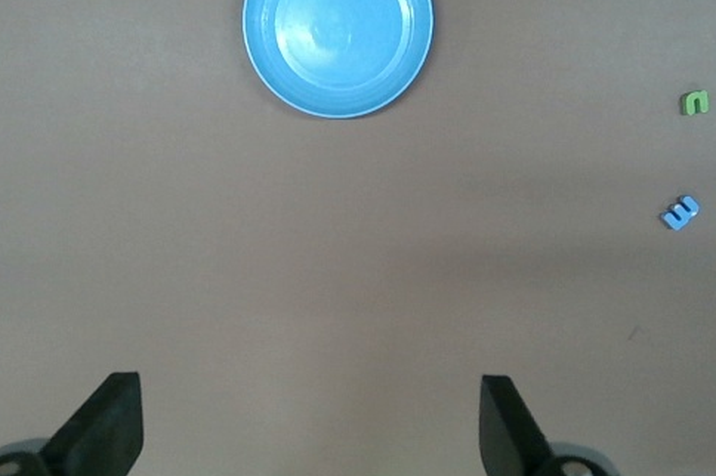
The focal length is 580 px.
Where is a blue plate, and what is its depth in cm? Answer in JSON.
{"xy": [336, 8], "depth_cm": 61.6}
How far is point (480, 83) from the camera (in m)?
0.631
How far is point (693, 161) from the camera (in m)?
0.640
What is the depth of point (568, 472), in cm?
10.4
